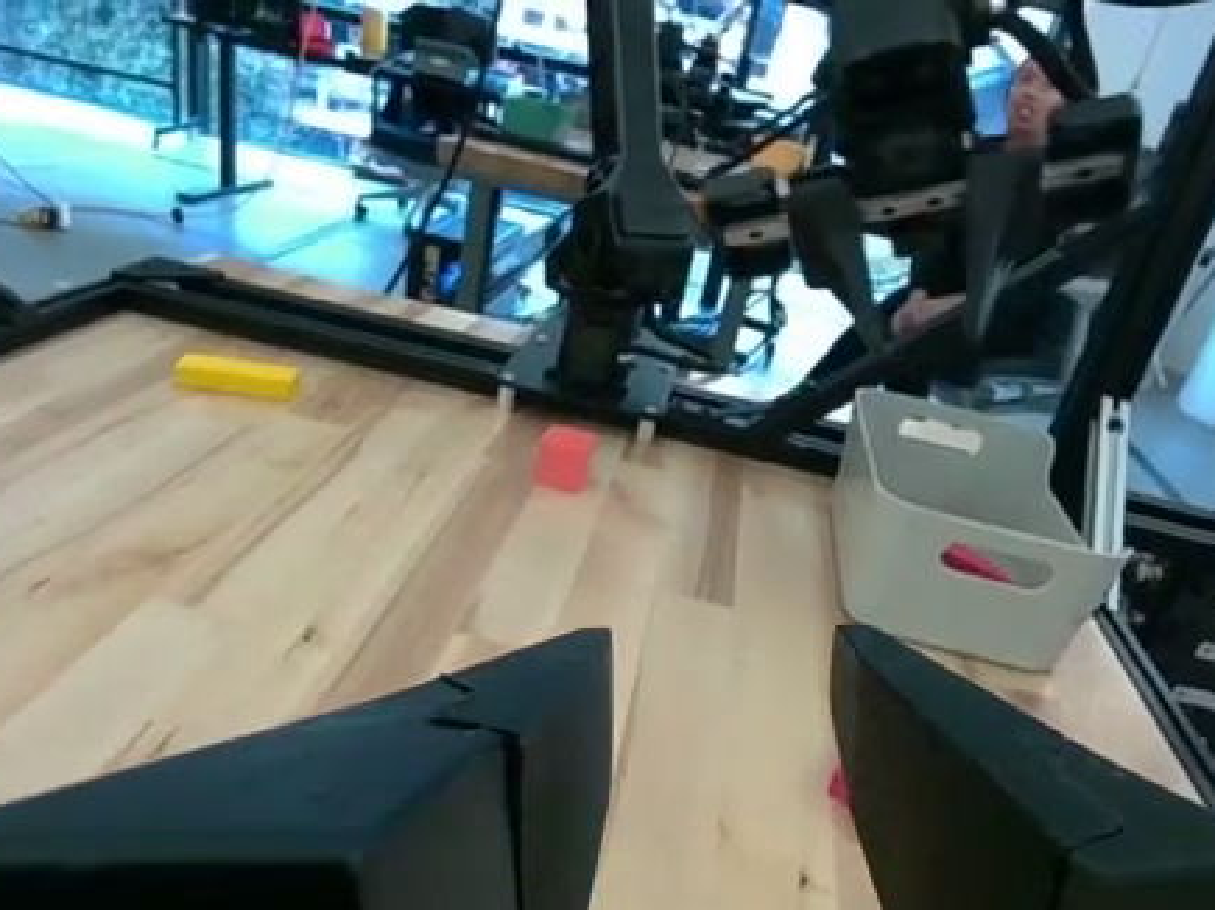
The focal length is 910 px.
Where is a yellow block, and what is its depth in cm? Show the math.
Pixel: (224, 375)
Opposite edges: (176, 369), (298, 384)
Size in the image = √((298 − 176)² + (384 − 369)²) = 123 px
Actual size ≈ 7.9 cm
Distance = focal length × actual size / size in the image = 910 × 7.9 / 123 = 58.4 cm
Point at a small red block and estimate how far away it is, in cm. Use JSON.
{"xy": [565, 445], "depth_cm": 58.7}
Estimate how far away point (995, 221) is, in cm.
37.0
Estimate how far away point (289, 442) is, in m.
0.57
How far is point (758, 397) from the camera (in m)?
0.75
